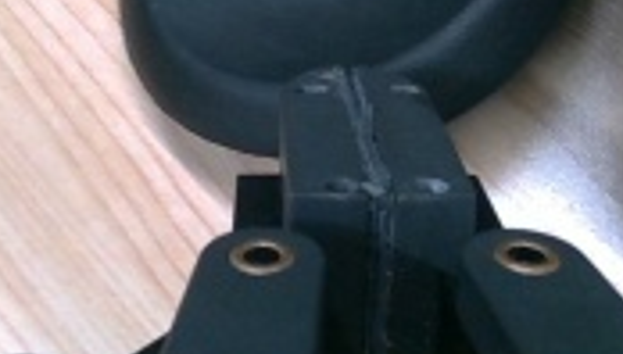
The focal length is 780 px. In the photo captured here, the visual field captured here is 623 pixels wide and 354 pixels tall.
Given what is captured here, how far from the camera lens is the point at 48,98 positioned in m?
0.162

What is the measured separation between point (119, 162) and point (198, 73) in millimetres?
50

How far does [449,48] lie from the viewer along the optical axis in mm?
99

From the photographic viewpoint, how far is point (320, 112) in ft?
0.291

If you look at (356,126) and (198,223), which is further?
(198,223)

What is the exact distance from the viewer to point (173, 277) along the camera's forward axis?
14.0cm

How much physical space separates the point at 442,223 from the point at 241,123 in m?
0.038

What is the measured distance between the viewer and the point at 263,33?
0.111m

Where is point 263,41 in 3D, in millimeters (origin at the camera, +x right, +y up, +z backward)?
(-7, 20, -110)

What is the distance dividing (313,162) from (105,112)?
0.289ft

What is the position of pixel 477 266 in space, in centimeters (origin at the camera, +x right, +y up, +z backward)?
(1.5, -0.8, -7.2)

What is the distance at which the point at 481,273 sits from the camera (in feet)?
0.233

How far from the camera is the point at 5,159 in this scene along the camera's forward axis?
159 millimetres

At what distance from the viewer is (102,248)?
0.479 feet

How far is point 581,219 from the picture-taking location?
12.7 centimetres

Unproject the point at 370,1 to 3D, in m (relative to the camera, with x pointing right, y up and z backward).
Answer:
(0.008, 0.025, -0.108)

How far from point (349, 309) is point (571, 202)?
6.3cm

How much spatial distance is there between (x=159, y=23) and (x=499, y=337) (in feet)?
0.235

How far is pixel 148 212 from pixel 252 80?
0.051m
